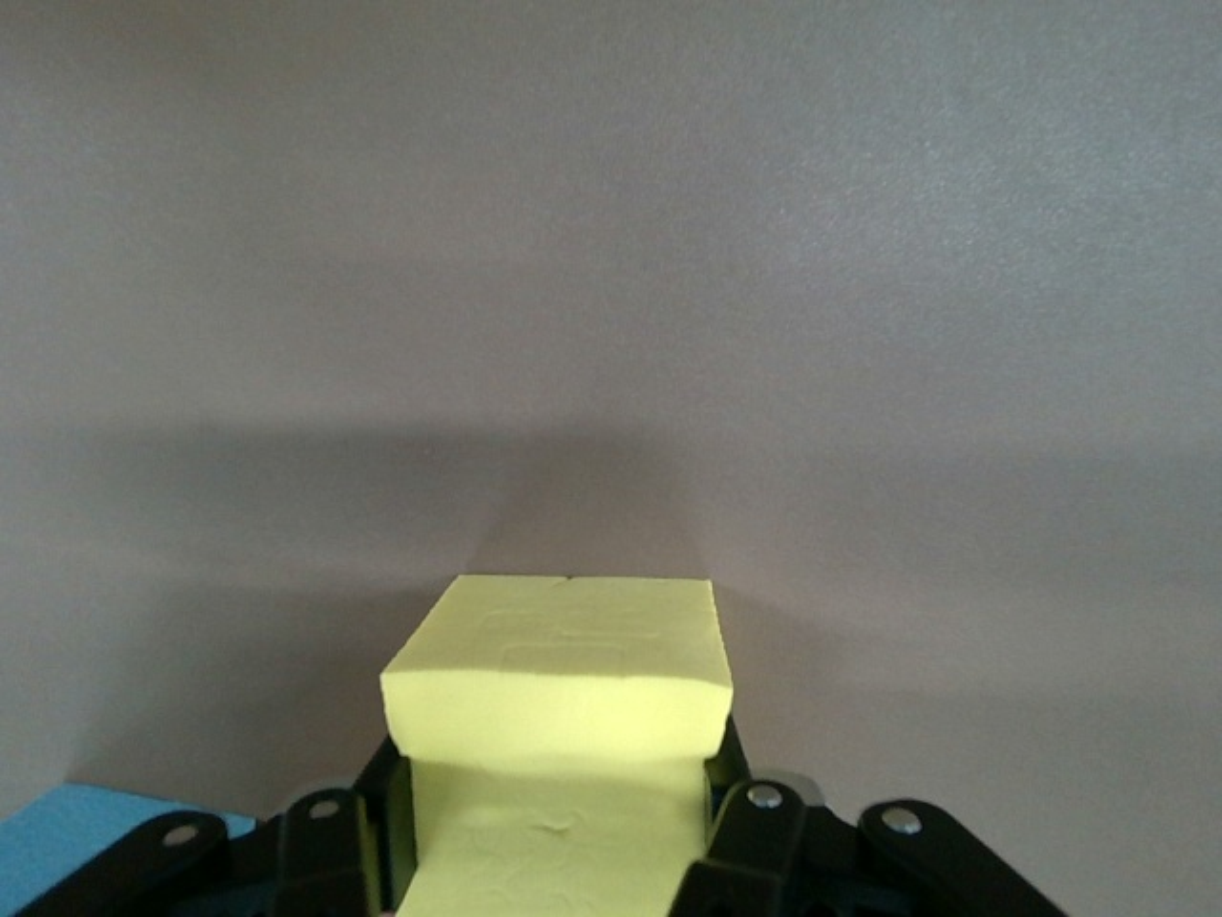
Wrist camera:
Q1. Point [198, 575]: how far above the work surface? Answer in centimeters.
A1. 0.0 cm

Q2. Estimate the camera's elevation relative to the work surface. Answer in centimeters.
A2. 17.2 cm

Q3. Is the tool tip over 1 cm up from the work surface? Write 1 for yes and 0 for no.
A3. 1

